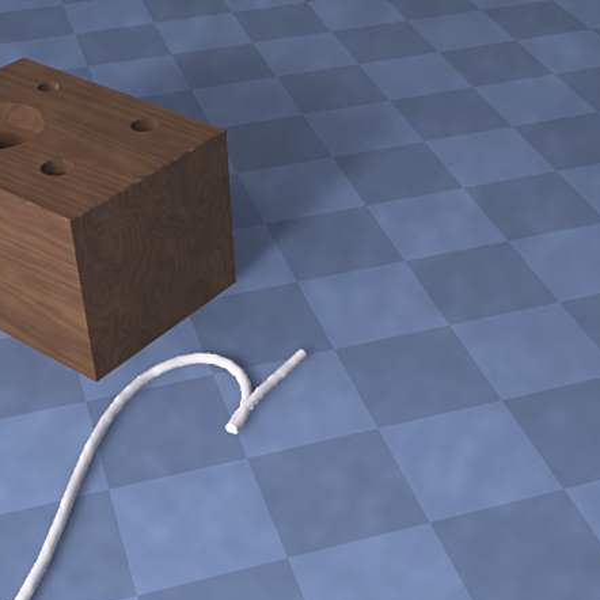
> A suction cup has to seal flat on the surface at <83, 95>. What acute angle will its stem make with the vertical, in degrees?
0 degrees.
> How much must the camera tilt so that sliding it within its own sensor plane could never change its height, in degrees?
54 degrees.
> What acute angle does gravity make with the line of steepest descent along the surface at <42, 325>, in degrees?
0 degrees.
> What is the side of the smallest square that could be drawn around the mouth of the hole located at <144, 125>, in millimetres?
10mm.
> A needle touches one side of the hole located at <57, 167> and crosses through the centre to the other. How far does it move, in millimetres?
12mm.
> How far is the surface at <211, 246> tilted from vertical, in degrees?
0 degrees.
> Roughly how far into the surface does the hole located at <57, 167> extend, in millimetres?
6mm.
